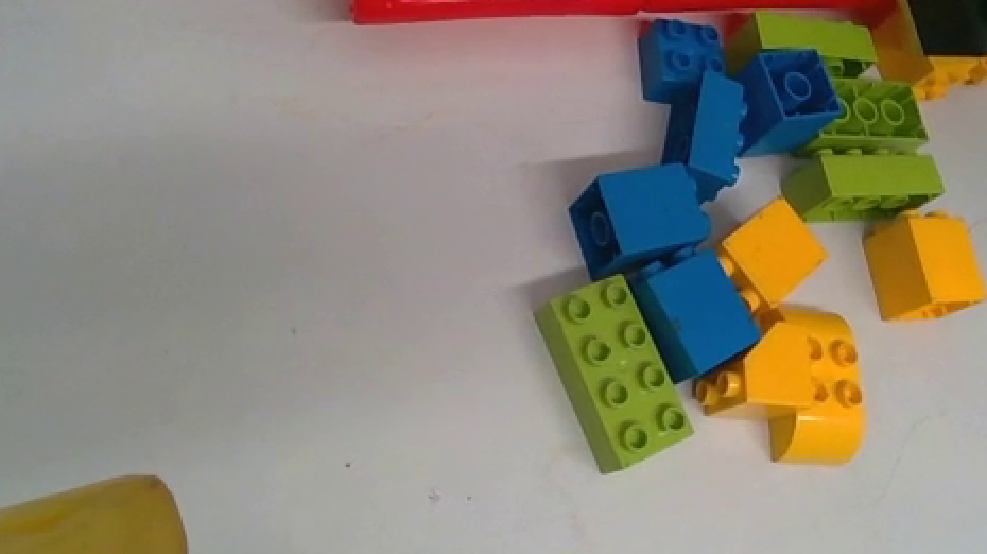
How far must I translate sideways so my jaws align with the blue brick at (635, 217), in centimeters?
1.6 cm right
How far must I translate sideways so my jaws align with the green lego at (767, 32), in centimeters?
7.7 cm right
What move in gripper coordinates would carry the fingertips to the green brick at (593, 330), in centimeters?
0.1 cm right, 9.5 cm down and 17.8 cm forward
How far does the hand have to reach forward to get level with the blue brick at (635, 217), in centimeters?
Approximately 20.5 cm
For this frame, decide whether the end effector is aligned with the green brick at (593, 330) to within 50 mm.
Nope
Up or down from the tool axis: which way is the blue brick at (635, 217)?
Down
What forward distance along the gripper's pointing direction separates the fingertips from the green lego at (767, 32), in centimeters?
Approximately 29.2 cm
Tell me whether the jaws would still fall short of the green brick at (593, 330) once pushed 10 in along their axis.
Nope
